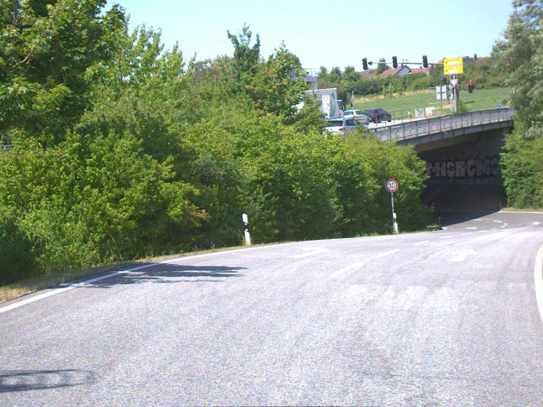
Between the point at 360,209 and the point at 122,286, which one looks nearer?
the point at 122,286

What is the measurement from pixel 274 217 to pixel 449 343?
24498mm

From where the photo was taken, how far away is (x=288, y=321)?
1236 centimetres

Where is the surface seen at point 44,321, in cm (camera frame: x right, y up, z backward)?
(-232, -119, -1190)

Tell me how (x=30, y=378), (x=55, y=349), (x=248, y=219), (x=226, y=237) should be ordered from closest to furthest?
1. (x=30, y=378)
2. (x=55, y=349)
3. (x=226, y=237)
4. (x=248, y=219)

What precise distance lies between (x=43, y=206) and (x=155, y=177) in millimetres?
3409

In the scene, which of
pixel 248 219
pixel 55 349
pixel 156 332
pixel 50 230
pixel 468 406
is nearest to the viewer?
pixel 468 406

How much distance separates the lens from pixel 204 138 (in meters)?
31.1

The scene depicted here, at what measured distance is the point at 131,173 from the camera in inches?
1007

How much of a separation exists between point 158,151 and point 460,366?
65.3ft

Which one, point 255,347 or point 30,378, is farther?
point 255,347

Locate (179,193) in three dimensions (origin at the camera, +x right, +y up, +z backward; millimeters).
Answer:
(-2112, 232, -26591)

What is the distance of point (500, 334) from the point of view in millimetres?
11666

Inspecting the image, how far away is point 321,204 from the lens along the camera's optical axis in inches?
1620

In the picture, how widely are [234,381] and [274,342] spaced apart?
7.08ft

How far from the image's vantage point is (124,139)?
2583cm

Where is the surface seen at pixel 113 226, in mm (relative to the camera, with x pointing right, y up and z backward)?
(-3357, -483, -24677)

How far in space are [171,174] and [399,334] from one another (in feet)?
53.1

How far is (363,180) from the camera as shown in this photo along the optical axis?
1916 inches

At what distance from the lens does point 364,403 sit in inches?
310

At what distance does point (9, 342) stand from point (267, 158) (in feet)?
84.0

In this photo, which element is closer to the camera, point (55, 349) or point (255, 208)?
point (55, 349)

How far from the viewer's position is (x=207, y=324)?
11935 mm
